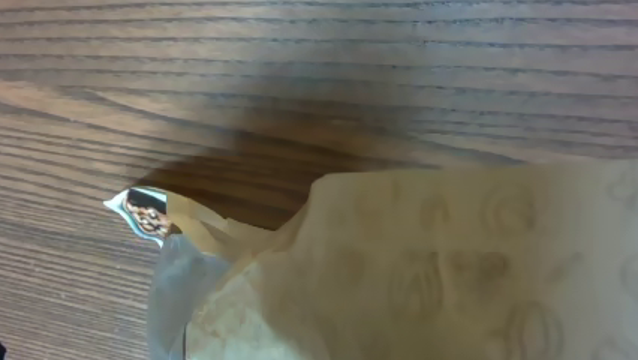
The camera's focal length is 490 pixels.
> Seen from the camera, which is farther off, the surface at 378,120 or the surface at 21,341?
1) the surface at 21,341
2) the surface at 378,120
1)
> How far is the surface at 20,42 away from the surface at 346,3?
1) 14.6cm
2) 2.8cm
3) 4.8cm
4) 8.4cm
1)
> Tell me how far into the scene the surface at 228,174 sits, measured from the camera.
1) 103.1cm
2) 226.0cm
3) 21.5cm
4) 47.1cm
3)
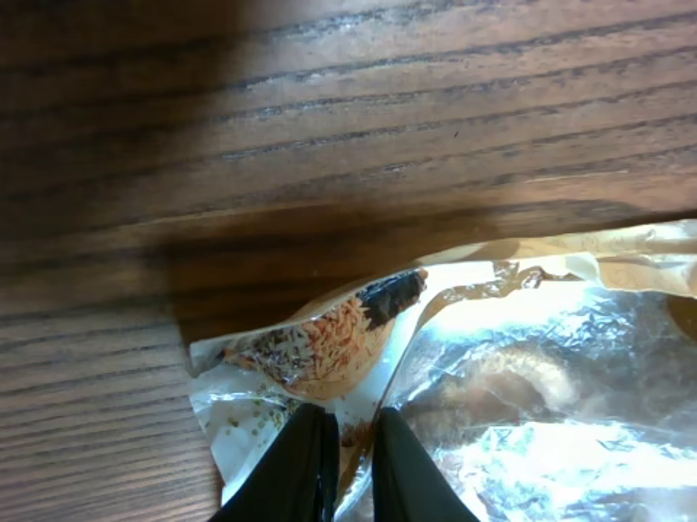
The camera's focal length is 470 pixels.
> Seen from the camera, which is farther off, the surface at 111,460 or the surface at 655,457?
1) the surface at 111,460
2) the surface at 655,457
2)
> How far is the surface at 341,386 away from the surface at 163,409?
1) 3.9cm
2) 2.2cm
3) 0.7cm
4) 1.2cm
1)
> Tell me how far into the scene the surface at 58,456 sits, measured from the camera.
1) 5.0cm
2) 9.7cm
3) 2.6cm
2)
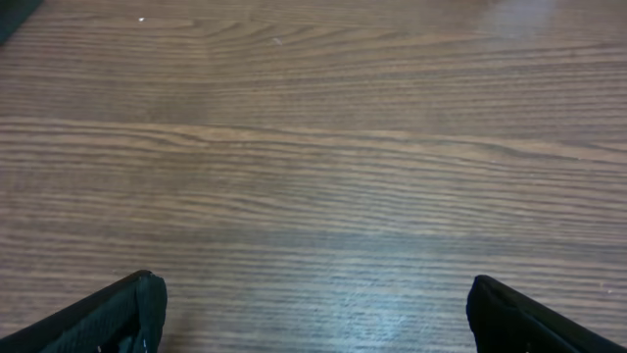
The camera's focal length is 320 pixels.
> Seen from the camera, which is farther off, the surface at 142,241 or the surface at 92,23?
1) the surface at 142,241
2) the surface at 92,23
2)
> How far is the surface at 259,313 away from the surface at 142,241?
1) 14.3cm
2) 29.2cm
3) 7.0cm
4) 3.4cm
3)
> Tell me how far into the scene the surface at 208,227 sits, measured from the camera.
1) 5.1cm
2) 16.5cm
3) 9.1cm
4) 29.8cm
2)
